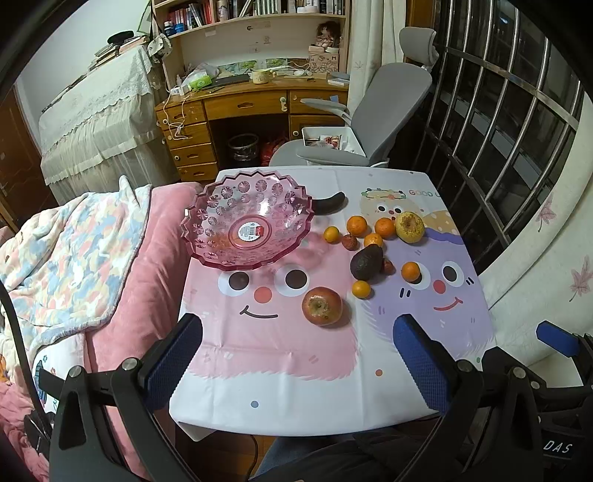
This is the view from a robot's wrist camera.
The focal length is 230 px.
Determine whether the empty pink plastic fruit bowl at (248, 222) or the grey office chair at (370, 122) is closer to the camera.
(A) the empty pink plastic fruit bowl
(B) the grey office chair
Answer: A
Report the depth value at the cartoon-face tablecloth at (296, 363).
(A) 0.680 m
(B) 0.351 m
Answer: B
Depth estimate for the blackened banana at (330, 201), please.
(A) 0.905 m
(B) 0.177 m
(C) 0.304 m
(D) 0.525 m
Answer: D
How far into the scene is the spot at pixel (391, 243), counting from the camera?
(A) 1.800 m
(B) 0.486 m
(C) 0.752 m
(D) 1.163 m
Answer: B
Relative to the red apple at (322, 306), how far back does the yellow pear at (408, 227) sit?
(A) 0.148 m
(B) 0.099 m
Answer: B
